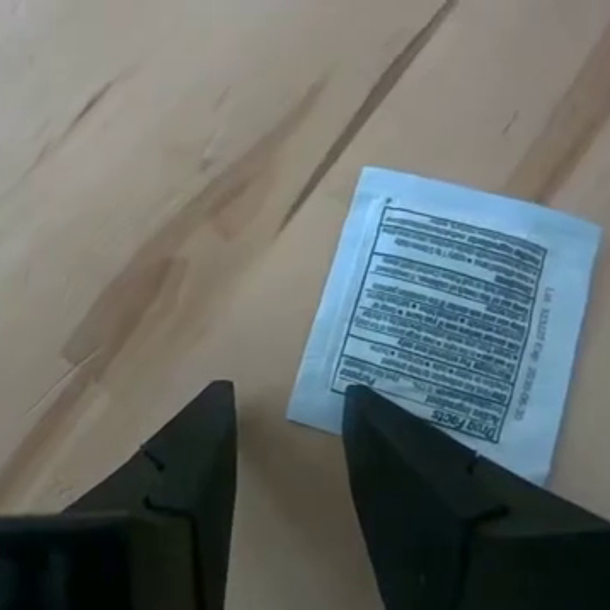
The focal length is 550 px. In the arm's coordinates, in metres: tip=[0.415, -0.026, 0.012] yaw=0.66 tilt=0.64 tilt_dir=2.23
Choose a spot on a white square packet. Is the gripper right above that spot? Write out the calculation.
White square packet: at (447, 326)
Where the gripper would land: (295, 408)
Error right in the image ≈ 0.031 m
Error up in the image ≈ 0.016 m
Image right, in the arm's axes = (cos(yaw), sin(yaw)) = (cos(0.66), sin(0.66)) = (0.790, 0.613)
Image up, in the arm's axes = (-sin(yaw), cos(yaw)) = (-0.613, 0.790)
Move = error right × image right + error up × image up = 0.031 × (0.790, 0.613) + 0.016 × (-0.613, 0.790) = (0.015, 0.032) m
New position = tip + move = (0.415, -0.026) + (0.015, 0.032) = (0.430, 0.006) m
Length of the move = √(0.015² + 0.032²) = 0.035 m
Lined up (within 0.02 m)? 0.035 ≥ 0.02, so no
